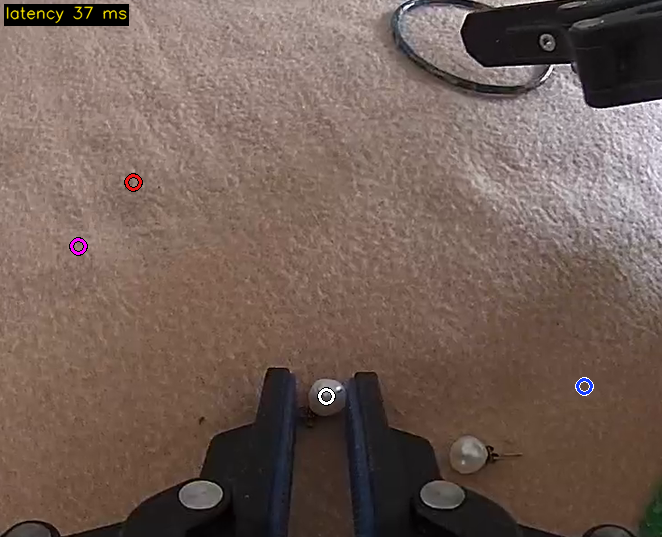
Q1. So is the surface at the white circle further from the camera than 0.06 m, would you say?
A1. yes

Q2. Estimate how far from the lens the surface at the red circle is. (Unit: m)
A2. 0.156

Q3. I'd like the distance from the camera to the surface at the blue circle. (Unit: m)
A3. 0.132

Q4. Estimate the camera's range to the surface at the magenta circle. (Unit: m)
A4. 0.142

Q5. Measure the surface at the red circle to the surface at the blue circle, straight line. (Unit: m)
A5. 0.138

